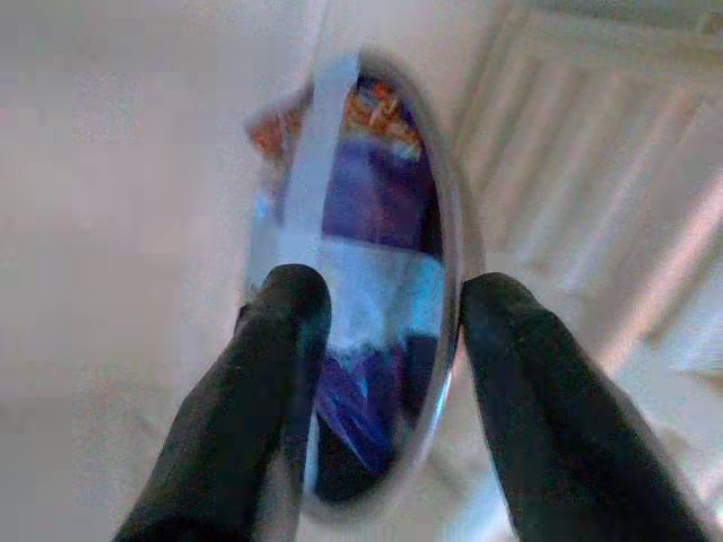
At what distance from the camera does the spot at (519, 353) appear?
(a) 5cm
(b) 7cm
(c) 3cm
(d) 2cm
(b)
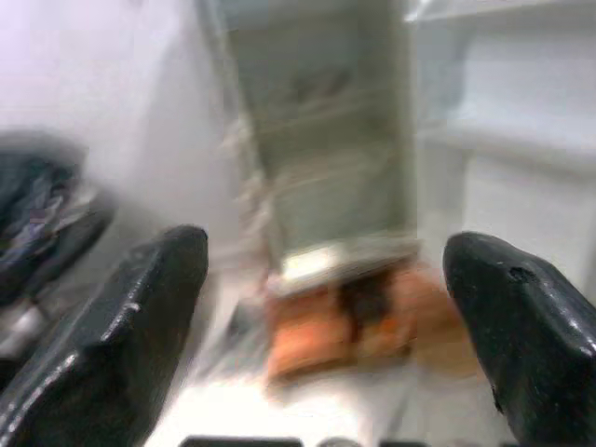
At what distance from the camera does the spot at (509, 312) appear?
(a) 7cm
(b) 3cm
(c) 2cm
(a)
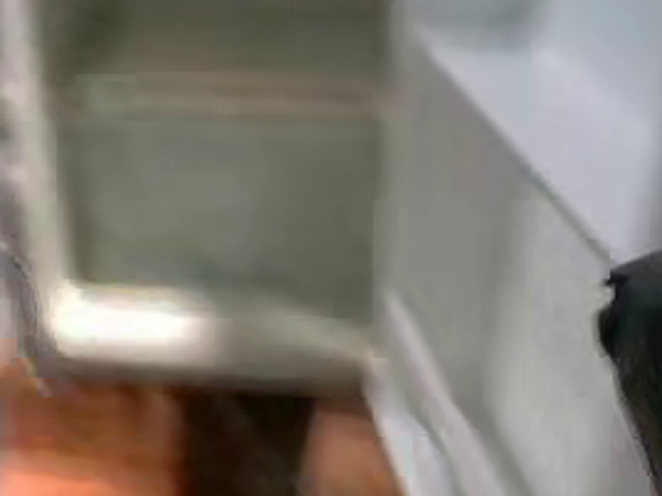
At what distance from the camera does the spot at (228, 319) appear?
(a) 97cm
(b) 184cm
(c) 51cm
(a)
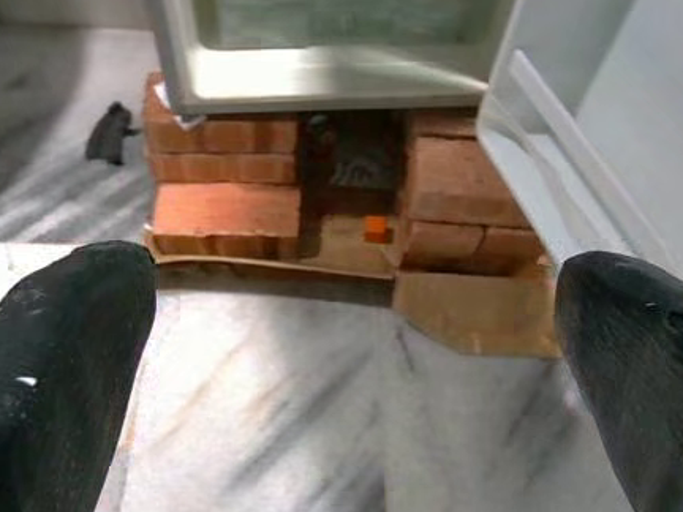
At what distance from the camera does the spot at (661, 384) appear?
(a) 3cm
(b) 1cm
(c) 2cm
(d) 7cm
(d)
